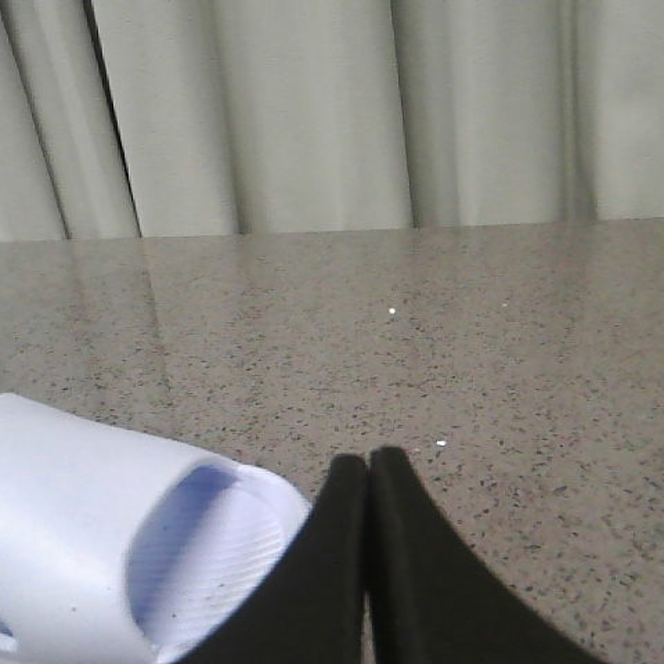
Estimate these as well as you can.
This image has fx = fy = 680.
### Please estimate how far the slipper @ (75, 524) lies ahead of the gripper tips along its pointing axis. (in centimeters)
About 6.2 cm

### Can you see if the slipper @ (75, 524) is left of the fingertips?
Yep

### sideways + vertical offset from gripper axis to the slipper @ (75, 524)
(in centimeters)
8.3 cm left, then 5.1 cm down

